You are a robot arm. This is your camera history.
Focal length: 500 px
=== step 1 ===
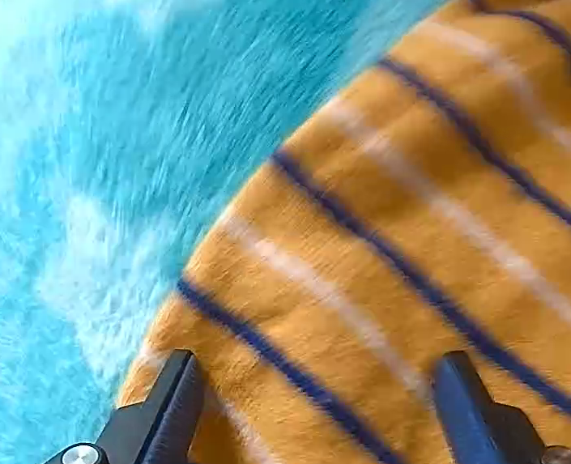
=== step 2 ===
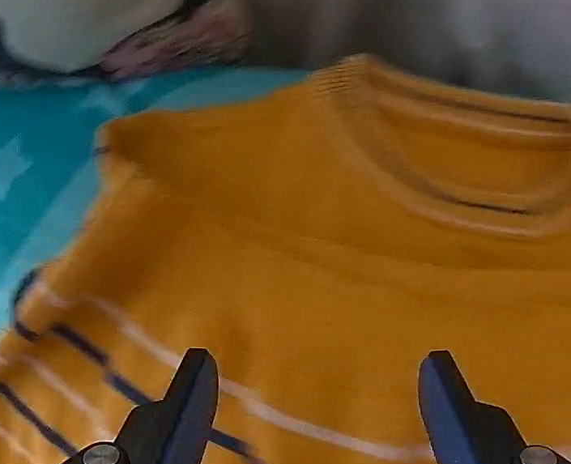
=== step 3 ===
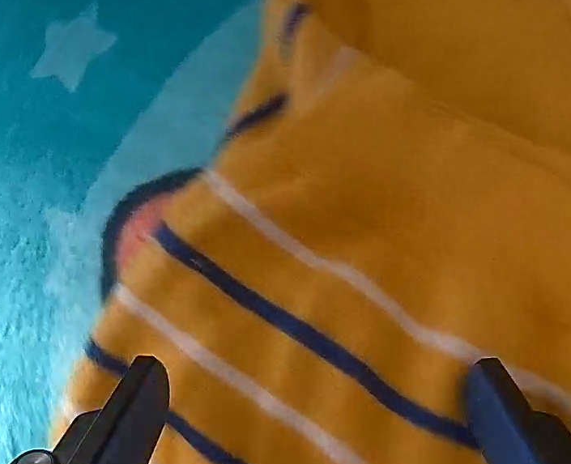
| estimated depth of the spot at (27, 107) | 22.9 cm. |
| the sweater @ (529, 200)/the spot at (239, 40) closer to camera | The sweater @ (529, 200). |
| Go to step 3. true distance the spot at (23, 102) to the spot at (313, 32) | 16.6 cm. |
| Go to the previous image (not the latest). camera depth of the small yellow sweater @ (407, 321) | 17.9 cm. |
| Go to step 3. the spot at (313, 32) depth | 15.4 cm. |
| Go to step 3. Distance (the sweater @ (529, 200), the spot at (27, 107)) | 23.3 cm. |
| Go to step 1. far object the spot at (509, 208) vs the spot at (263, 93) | The spot at (263, 93). |
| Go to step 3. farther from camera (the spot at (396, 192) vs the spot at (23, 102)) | The spot at (23, 102). |
